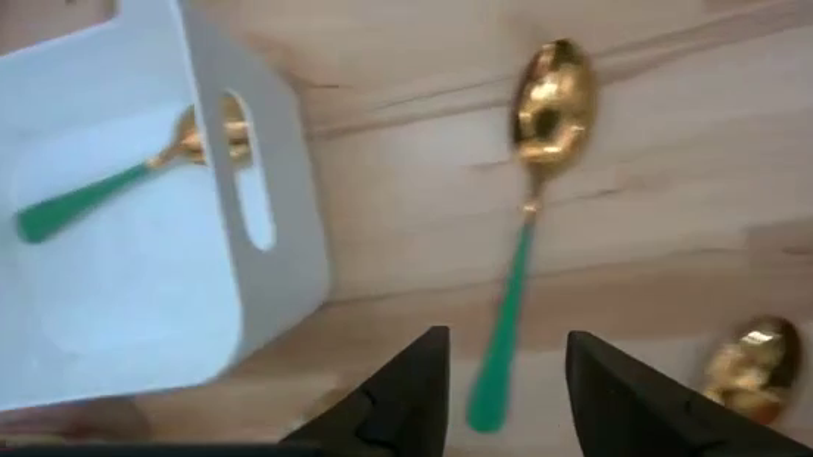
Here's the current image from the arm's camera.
In the end effector's frame, what displacement reaches the gold spoon near <754, 366>? Tell me briefly. -> Travel 11.1 centimetres to the right, 5.3 centimetres down and 7.7 centimetres forward.
